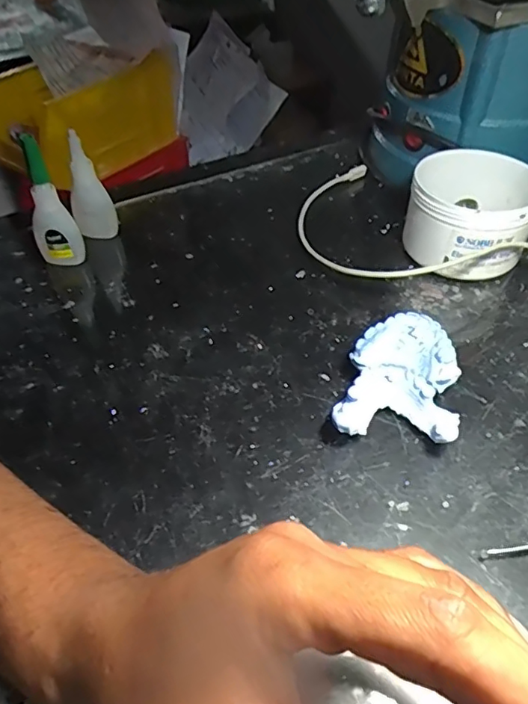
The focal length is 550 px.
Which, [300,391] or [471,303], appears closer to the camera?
[300,391]

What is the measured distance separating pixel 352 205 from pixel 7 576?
404 mm

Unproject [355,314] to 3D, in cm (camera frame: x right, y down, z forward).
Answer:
(6.5, -2.7, 39.1)

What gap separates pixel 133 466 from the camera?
0.306 metres

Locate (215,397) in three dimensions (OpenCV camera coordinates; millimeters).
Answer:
(-30, 28, 338)

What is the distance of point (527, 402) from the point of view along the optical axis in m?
0.335

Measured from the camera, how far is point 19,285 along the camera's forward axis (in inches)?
16.42

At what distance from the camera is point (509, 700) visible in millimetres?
119

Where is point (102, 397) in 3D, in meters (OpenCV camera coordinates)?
(-0.101, 0.028, 0.341)

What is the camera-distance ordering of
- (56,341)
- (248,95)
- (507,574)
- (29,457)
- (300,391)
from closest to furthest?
(507,574)
(29,457)
(300,391)
(56,341)
(248,95)

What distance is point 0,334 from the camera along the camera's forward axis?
0.382 meters

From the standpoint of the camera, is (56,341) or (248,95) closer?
(56,341)

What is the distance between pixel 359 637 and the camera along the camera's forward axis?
130mm

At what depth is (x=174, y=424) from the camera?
1.066 feet

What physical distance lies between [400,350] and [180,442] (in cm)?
14.8

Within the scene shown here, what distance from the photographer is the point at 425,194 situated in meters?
0.393

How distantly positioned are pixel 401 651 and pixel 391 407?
0.678ft

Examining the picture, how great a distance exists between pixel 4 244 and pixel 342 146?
334mm

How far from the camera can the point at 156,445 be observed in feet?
1.034

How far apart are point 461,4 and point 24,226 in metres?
0.385

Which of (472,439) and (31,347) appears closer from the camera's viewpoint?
(472,439)

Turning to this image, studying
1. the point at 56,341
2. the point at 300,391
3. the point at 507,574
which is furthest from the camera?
the point at 56,341

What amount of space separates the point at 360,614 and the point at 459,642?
0.022m
